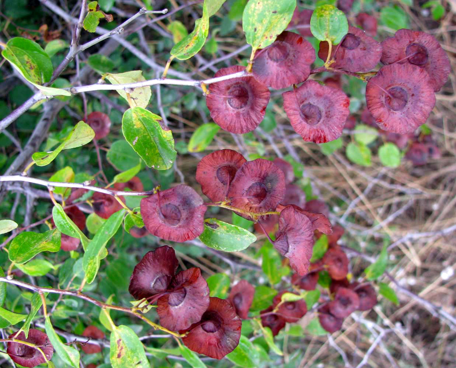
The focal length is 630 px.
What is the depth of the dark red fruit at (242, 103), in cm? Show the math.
Opposite edges: (238, 65), (238, 134)
Actual span ~ 2.6 cm
Span in the image = 134 - 65 = 69 px
Distance from the camera = focal length * actual span / span in the image = 630 * 2.6 / 69 = 23.7 cm
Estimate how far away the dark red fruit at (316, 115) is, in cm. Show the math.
Opposite edges: (284, 111), (349, 111)
Actual span ~ 2.4 cm
Span in the image = 349 - 284 = 65 px
Distance from the camera = focal length * actual span / span in the image = 630 * 2.4 / 65 = 23.3 cm
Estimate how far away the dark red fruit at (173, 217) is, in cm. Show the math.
Opposite edges: (140, 210), (206, 210)
Actual span ~ 2.4 cm
Span in the image = 206 - 140 = 66 px
Distance from the camera = focal length * actual span / span in the image = 630 * 2.4 / 66 = 22.9 cm
